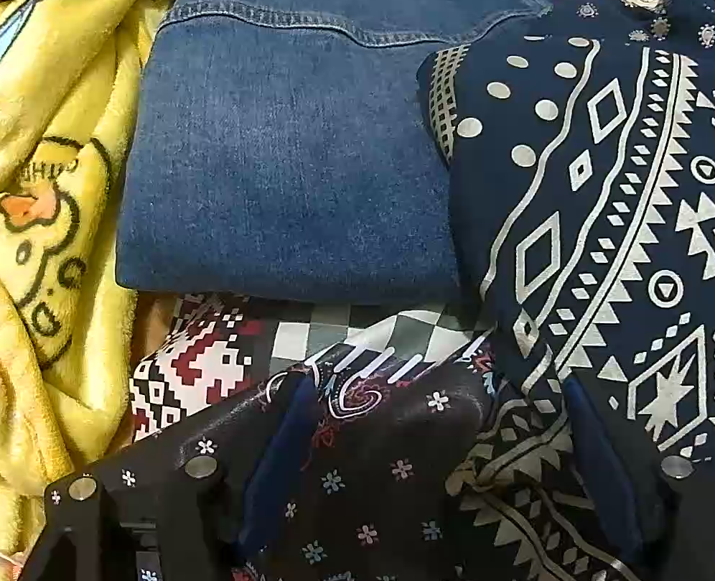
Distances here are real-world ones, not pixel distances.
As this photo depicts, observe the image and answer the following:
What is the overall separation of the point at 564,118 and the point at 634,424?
0.095 m

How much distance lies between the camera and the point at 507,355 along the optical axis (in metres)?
0.112

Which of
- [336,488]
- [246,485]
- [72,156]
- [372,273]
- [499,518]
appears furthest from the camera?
[72,156]

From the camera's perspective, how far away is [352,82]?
177mm

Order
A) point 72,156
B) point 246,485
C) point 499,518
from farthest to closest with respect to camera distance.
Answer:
point 72,156 → point 499,518 → point 246,485

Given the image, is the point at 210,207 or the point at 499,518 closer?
the point at 499,518

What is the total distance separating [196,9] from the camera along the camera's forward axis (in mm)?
178

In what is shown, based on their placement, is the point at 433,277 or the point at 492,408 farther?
the point at 433,277

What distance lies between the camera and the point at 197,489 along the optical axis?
0.071 m

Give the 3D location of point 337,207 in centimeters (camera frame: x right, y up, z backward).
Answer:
(-0.7, 2.8, -14.7)

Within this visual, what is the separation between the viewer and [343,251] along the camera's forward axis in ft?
0.467

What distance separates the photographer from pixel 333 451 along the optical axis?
0.123 meters

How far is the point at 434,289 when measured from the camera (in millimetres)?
138

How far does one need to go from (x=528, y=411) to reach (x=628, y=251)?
2.08 inches

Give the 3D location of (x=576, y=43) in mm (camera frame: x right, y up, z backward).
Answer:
(78, 92, -130)

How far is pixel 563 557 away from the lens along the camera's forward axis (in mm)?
87

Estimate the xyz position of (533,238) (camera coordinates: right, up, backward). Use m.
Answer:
(0.048, 0.014, -0.112)

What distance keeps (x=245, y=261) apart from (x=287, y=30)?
0.389 ft

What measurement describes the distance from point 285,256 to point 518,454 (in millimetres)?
94

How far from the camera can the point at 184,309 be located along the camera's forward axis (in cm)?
20.6

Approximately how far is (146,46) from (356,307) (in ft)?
0.636

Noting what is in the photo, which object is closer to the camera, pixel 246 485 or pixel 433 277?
pixel 246 485

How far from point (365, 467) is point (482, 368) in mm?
43
